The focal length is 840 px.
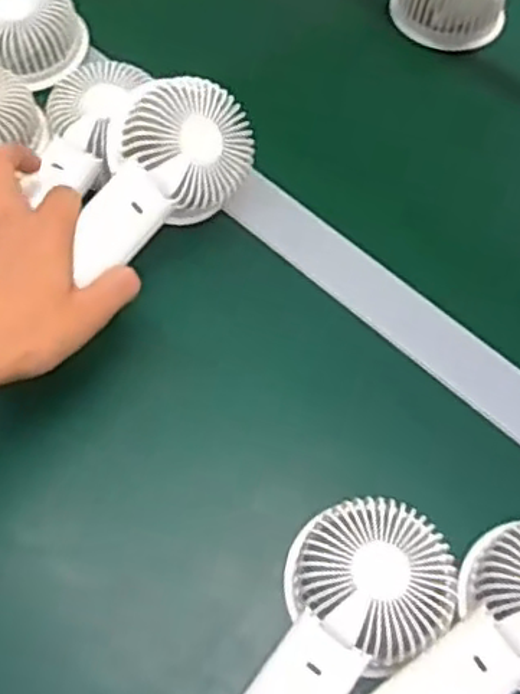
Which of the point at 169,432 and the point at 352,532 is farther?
the point at 169,432

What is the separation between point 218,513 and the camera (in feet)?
1.769

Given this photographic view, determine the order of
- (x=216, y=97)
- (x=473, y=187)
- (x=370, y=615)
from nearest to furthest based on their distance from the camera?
(x=370, y=615) < (x=216, y=97) < (x=473, y=187)

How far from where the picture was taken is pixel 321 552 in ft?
1.464

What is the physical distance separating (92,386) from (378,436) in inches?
7.23

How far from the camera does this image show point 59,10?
60.3 cm

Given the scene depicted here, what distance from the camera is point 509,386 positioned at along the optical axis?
1.704 feet

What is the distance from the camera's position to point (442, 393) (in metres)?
0.526

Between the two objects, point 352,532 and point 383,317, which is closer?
point 352,532

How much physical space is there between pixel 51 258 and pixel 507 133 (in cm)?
54.4

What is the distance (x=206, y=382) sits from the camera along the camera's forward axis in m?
0.547

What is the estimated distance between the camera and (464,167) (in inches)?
33.69

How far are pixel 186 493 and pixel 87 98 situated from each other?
10.65 inches

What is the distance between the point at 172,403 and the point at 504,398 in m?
0.209

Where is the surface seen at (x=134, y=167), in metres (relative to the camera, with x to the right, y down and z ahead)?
(-0.074, -0.107, 0.496)

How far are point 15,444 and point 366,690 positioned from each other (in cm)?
25.0

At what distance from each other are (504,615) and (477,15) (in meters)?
0.458

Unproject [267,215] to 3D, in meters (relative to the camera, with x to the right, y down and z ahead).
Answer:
(0.005, -0.085, 0.541)

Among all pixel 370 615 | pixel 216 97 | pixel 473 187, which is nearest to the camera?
pixel 370 615

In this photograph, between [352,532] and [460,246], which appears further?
[460,246]

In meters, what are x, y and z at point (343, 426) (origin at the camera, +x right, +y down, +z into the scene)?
(0.053, 0.051, 0.540)

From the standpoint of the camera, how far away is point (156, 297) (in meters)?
0.544

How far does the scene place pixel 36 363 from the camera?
0.432m
